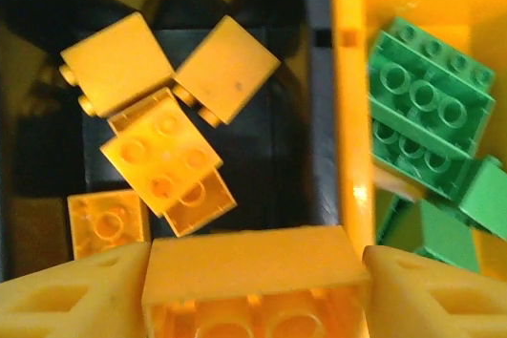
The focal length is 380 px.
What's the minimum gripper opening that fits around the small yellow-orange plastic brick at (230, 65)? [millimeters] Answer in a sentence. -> The physical width of the small yellow-orange plastic brick at (230, 65) comes out to 32 millimeters.
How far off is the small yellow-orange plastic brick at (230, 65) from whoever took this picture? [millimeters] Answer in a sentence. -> The small yellow-orange plastic brick at (230, 65) has a depth from the camera of 170 millimeters.
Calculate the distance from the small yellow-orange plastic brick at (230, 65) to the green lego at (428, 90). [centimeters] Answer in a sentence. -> As the crow flies, the small yellow-orange plastic brick at (230, 65) to the green lego at (428, 90) is 9.1 centimeters.
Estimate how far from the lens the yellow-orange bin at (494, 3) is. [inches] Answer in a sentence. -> From the lens, the yellow-orange bin at (494, 3) is about 6.9 inches away.
